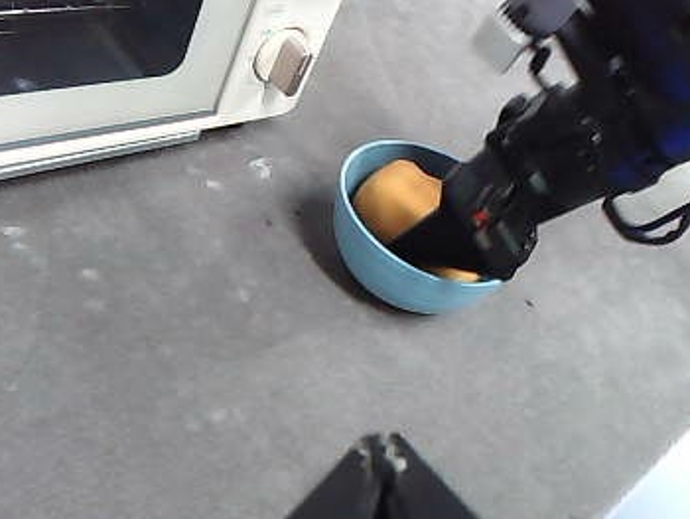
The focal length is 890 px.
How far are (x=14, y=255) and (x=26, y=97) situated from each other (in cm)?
7.9

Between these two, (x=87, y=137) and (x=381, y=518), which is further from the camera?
(x=87, y=137)

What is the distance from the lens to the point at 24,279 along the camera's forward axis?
451 mm

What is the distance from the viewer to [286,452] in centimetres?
43.9

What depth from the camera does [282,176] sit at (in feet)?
1.92

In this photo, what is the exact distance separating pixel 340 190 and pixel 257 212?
0.07 meters

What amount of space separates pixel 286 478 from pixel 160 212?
17.9 cm

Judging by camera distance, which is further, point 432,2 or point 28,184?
point 432,2

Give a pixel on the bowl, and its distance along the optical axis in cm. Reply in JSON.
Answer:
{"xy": [377, 253], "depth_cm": 49.3}

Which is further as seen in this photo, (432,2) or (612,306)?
(432,2)

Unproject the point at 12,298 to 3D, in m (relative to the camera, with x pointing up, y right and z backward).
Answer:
(-0.019, -0.160, -0.440)

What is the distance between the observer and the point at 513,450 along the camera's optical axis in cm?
49.5

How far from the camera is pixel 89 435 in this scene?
0.41 metres

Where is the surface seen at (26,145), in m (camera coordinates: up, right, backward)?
(0.058, -0.161, -0.465)

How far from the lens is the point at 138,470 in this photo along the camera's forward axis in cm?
40.2

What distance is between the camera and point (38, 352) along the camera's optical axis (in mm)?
425

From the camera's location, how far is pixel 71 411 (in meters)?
0.41

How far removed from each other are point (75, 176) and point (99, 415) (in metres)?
0.16
